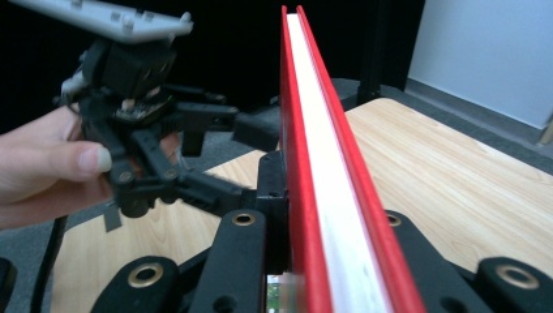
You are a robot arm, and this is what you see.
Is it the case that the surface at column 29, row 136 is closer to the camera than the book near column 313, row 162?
no
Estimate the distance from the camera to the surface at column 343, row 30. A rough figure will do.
about 151 cm
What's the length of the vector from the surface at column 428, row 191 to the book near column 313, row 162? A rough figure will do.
about 36 cm
